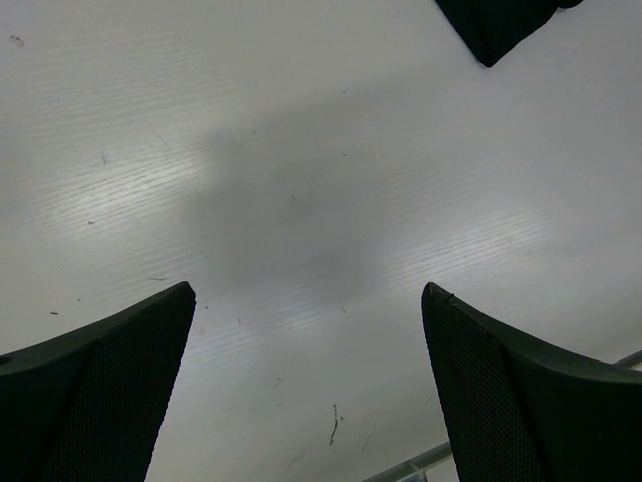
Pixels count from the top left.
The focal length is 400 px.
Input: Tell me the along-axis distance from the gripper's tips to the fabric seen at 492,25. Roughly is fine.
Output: 24cm.
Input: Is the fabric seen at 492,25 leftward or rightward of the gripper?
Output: Right.
